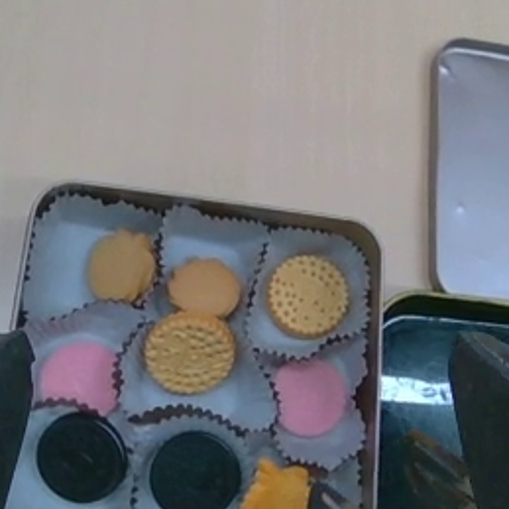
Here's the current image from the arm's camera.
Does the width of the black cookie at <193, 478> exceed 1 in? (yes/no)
yes
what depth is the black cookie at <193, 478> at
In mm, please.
391 mm
